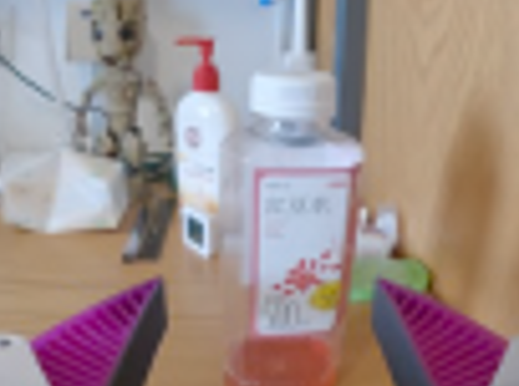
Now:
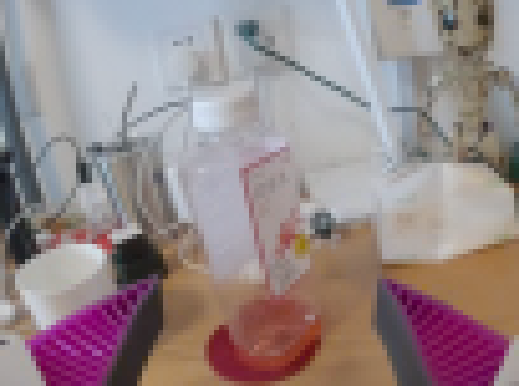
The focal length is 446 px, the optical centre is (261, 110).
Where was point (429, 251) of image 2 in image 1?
[41, 221]
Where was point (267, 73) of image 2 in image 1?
out of view
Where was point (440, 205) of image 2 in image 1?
[52, 184]
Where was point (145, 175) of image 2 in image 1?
out of view
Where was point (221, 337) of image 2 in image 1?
out of view
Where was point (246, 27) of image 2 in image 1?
out of view
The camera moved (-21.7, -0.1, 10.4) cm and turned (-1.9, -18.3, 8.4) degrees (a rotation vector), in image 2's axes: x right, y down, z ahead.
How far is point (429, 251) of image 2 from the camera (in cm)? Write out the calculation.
In image 1: (41, 221)
Lens distortion: too large to triangulate
Depth by eye ≈ 35.8 cm
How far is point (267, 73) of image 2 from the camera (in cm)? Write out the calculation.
In image 1: out of view, so can't triangulate
Depth by eye ≈ 56.1 cm
